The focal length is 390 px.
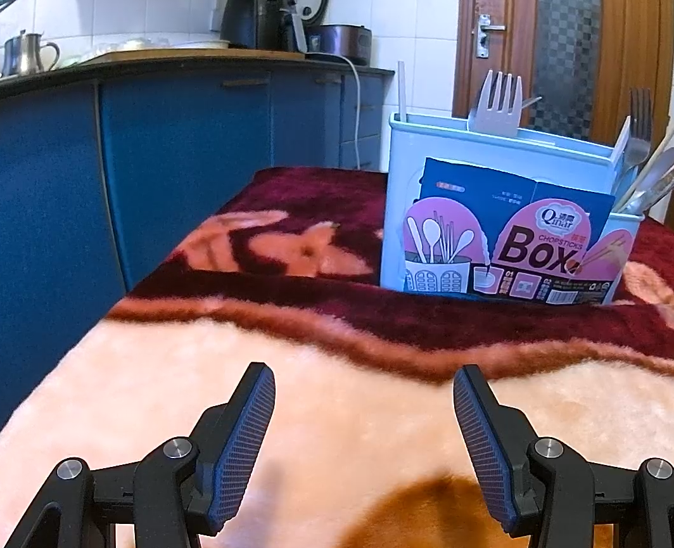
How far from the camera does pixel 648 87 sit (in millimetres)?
978

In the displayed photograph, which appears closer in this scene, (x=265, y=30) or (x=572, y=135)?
(x=265, y=30)

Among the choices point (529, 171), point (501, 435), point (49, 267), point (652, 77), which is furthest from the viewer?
point (652, 77)

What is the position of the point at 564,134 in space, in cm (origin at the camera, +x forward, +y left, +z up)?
(123.2, -85.1, 53.1)

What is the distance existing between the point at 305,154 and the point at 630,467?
3.546ft

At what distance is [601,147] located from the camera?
0.244 meters

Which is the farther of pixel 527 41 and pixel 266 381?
pixel 527 41

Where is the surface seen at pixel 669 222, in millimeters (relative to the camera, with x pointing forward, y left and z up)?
(1001, -1164, 180)

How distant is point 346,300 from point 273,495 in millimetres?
137

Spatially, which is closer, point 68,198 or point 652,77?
point 68,198

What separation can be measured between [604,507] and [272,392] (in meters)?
0.100

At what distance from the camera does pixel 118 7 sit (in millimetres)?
831

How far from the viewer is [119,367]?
187mm

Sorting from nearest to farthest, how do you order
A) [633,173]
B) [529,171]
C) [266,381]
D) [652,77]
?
[266,381], [529,171], [633,173], [652,77]

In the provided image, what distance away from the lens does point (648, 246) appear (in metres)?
0.344

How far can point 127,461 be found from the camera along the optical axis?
13.5 cm

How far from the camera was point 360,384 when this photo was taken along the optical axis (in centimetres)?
18.3

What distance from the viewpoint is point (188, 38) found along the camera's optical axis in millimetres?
1112

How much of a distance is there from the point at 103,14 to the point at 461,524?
1.308m

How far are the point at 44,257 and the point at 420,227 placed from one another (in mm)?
561

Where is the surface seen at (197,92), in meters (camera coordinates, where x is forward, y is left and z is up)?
(0.674, 0.278, 0.352)

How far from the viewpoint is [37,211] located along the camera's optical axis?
45.1 cm

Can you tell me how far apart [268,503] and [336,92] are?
1.214 m
